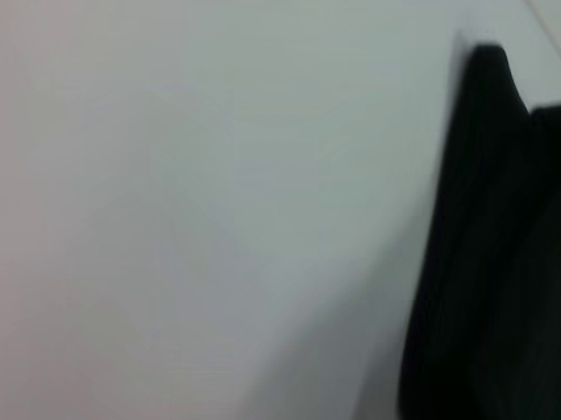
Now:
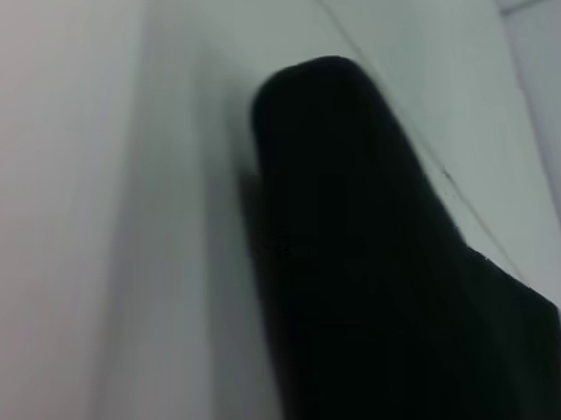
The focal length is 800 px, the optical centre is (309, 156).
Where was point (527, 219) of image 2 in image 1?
out of view
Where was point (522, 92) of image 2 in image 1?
out of view
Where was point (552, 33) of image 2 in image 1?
out of view
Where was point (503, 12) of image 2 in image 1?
out of view
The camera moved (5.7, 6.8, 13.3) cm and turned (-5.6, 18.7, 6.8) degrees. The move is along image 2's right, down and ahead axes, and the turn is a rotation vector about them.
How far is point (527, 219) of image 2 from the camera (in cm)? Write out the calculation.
Same point in image 1: out of view, so can't triangulate
Depth by eye ≈ 72.4 cm
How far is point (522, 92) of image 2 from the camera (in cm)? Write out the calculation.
Same point in image 1: out of view, so can't triangulate
Depth by eye ≈ 99.7 cm
